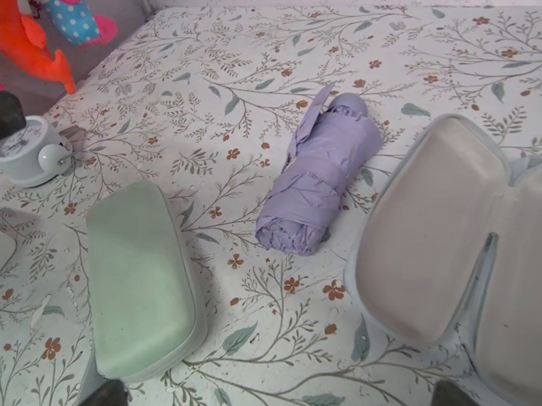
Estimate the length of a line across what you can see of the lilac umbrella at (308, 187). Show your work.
Real size ≈ 16.6 cm
Edge pixels: (273, 248), (361, 99)
Size in the image = √((361 - 273)² + (248 - 99)²) = 173 px
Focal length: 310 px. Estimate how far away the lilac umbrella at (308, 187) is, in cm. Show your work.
Distance = focal length × real size / size in the image = 310 × 16.6 / 173 = 29.7 cm
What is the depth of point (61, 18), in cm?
52.9
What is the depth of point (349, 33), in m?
0.46
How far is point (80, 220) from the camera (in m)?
0.37
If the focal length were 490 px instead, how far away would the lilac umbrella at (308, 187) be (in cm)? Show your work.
Distance = focal length × real size / size in the image = 490 × 16.6 / 173 = 47.0 cm
